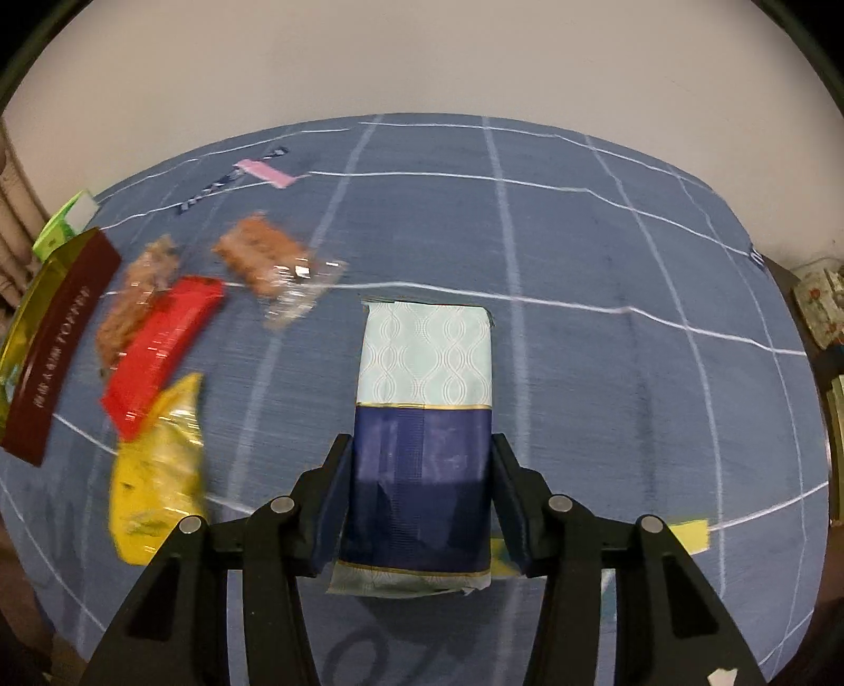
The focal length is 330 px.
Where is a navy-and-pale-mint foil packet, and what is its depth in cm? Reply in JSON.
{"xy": [417, 522], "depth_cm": 9.7}
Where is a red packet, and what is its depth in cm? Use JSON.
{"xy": [183, 311], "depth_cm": 15.7}
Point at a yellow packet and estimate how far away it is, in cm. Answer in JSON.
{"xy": [156, 479], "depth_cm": 10.5}
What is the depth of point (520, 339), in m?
0.157
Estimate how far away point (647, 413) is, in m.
0.135
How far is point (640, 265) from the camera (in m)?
0.184
